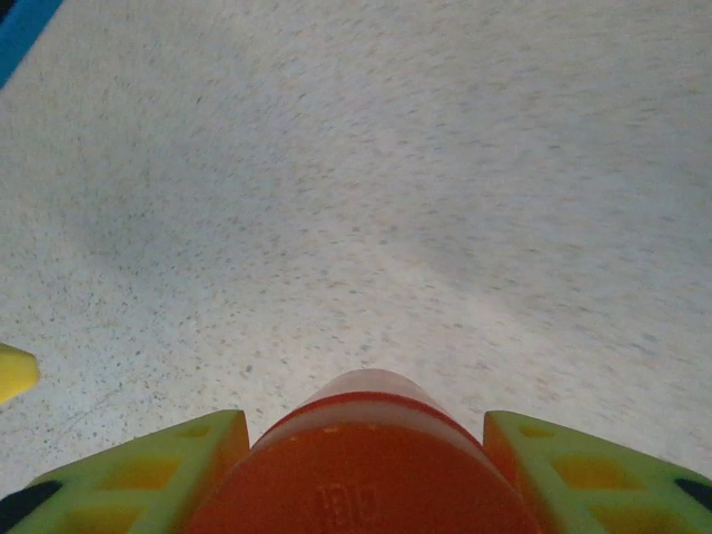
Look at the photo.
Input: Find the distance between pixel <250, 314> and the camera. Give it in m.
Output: 0.318 m
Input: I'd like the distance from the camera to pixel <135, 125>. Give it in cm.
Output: 38.5 cm
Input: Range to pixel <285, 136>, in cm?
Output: 34.5 cm
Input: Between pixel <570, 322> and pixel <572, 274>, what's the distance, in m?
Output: 0.030 m
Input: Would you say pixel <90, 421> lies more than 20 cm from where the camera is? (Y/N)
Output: Y
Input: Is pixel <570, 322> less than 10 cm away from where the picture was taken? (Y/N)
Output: N
